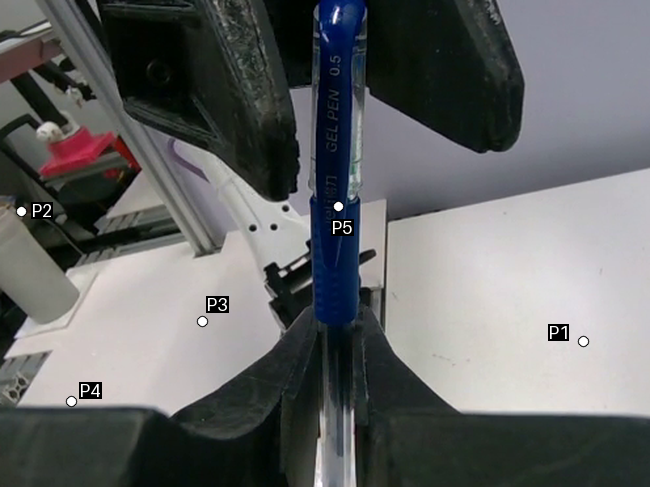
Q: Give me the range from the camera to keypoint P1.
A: 48.5 centimeters
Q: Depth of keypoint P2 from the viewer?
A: 241.5 centimeters
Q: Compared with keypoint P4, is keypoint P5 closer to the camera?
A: yes
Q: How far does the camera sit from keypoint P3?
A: 71.0 centimeters
